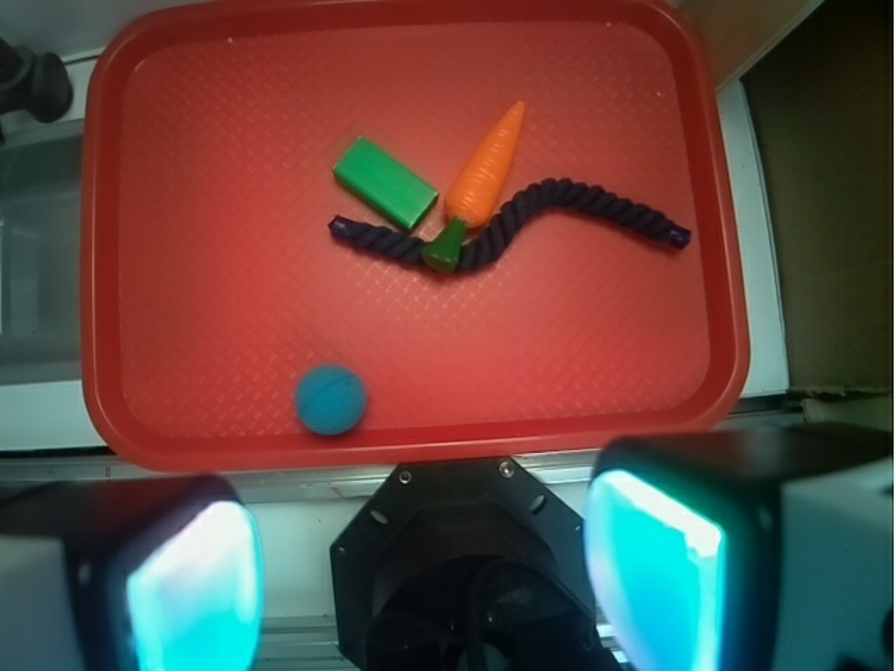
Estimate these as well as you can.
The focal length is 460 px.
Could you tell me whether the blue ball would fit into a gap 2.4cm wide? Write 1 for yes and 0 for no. 0
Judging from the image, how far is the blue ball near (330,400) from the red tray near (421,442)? 6.0cm
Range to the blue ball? 25.6cm
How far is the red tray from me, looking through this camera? 27.4cm
